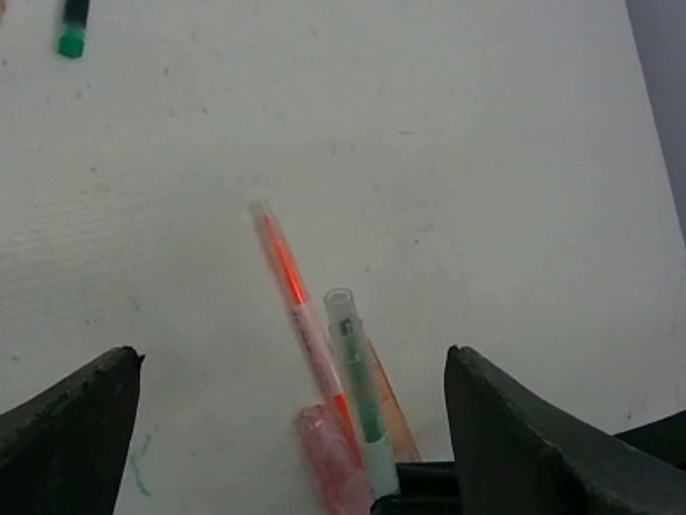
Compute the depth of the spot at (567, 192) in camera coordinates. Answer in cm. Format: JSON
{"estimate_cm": 53.2}
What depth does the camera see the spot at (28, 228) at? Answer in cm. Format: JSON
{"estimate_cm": 24.8}
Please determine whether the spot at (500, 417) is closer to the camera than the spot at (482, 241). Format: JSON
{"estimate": true}
